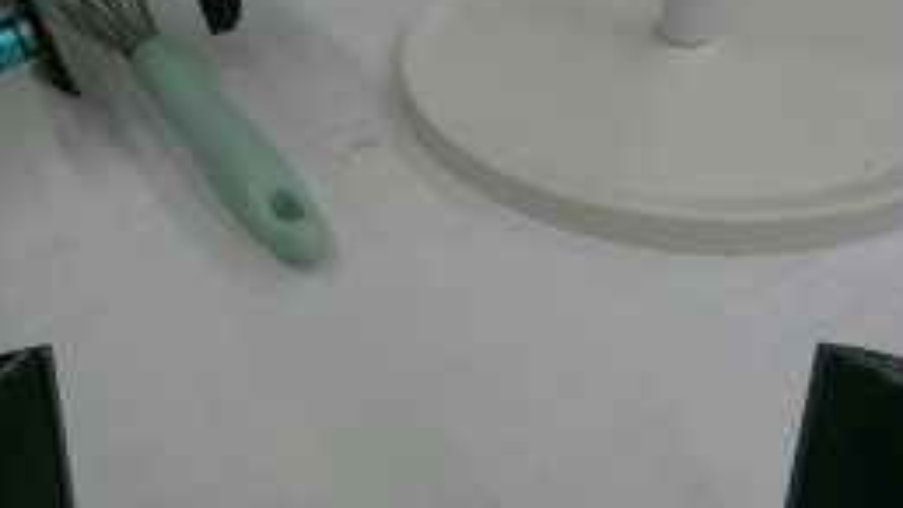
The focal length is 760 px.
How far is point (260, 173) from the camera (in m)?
0.235
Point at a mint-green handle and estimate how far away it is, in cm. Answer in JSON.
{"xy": [250, 176], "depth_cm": 23.4}
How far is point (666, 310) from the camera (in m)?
0.205
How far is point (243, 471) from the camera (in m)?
0.188
